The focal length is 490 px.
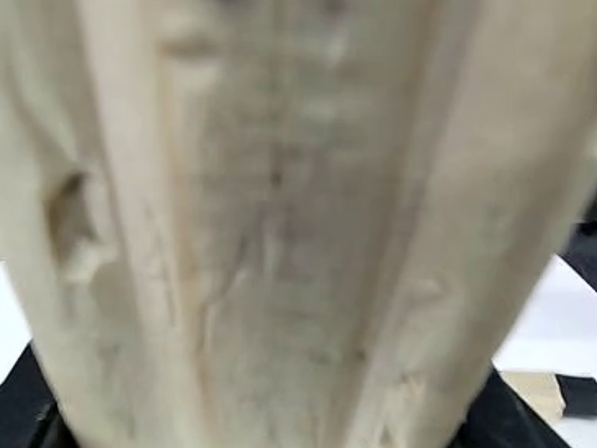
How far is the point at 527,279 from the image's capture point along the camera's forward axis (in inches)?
1.89

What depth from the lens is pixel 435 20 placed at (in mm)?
37

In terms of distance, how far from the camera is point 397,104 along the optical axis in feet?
0.127

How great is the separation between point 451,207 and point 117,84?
29mm

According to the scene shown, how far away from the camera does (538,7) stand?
0.036 meters

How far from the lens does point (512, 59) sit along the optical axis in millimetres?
38

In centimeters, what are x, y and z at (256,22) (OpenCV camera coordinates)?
(-0.3, -1.4, 3.5)

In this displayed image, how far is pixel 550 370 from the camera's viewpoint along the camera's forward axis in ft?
1.333

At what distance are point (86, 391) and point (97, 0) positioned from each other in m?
0.040

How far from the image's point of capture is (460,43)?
0.037 m

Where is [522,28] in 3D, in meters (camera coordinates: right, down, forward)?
(0.015, -0.013, 0.037)

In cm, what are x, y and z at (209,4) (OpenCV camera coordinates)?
(-0.6, -1.5, 3.4)

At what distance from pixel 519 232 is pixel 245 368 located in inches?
1.14

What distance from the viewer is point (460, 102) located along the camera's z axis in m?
0.039

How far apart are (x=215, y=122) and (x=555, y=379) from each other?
40.8 cm

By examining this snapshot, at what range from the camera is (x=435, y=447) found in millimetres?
59
